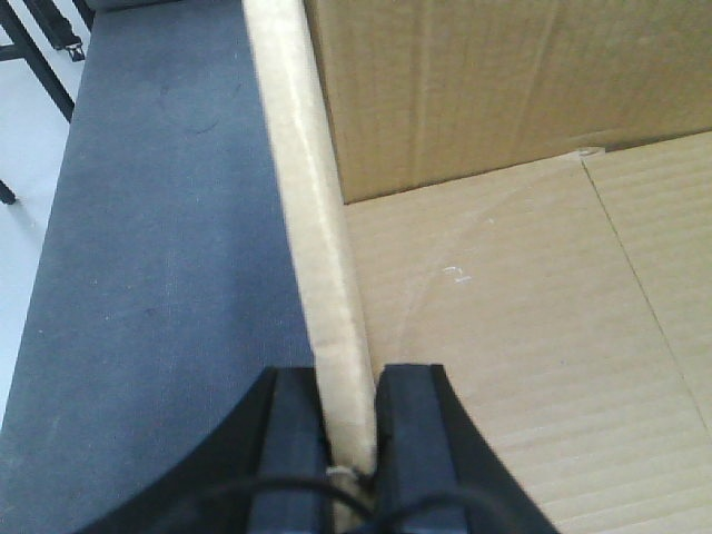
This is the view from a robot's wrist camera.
> From where this photo was taken, how far away is the spot at 448,408?
a. 0.052 meters
b. 0.090 meters
c. 0.030 meters
d. 0.018 meters
b. 0.090 meters
> Which lies at the greater depth: the spot at 220,234 or the spot at 335,405?
a. the spot at 335,405
b. the spot at 220,234
b. the spot at 220,234
> How far away does the spot at 522,97 sit from the point where this was shot?
a. 0.169 meters
b. 0.469 meters
c. 0.282 meters
c. 0.282 meters
> Which is at a greater distance from the camera, the spot at 138,67 or the spot at 514,403?
a. the spot at 514,403
b. the spot at 138,67
b. the spot at 138,67
> distance from camera to the spot at 327,259?
a. 0.342 meters
b. 0.094 meters
c. 0.179 meters
b. 0.094 meters
> If you measured straight from the spot at 220,234 to the spot at 448,408 with a ruler, what would you get?
a. 0.120 meters
b. 0.530 meters
c. 0.323 meters
d. 0.197 meters
b. 0.530 meters
